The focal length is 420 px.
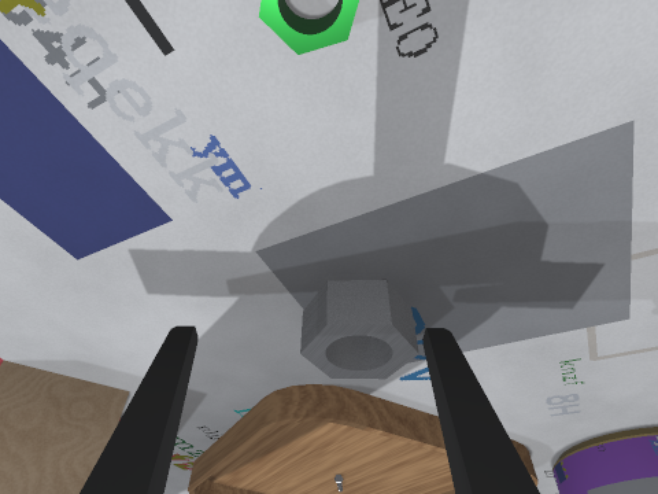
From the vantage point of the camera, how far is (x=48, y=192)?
0.357ft

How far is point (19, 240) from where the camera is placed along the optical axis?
122 millimetres

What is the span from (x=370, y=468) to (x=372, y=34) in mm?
239

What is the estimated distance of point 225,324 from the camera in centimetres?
15.2

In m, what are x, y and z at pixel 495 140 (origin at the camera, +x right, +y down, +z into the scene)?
(0.038, -0.024, 0.099)

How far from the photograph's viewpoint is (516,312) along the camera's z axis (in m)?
0.144

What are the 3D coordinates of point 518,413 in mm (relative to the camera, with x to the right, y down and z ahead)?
(86, 76, 198)

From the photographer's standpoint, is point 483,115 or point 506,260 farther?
point 506,260

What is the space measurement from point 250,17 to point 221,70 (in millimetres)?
12

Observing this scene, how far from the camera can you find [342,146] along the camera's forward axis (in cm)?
9.9

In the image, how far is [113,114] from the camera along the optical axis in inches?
3.66

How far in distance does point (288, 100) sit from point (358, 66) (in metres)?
0.016

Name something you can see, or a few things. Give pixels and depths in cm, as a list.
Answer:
- block (30,435): 16.2 cm
- nut (358,316): 12.3 cm
- tray (329,448): 22.7 cm

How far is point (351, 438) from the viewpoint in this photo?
0.710 feet

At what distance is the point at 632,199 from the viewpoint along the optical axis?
11.1 centimetres

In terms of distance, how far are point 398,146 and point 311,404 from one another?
0.395 feet
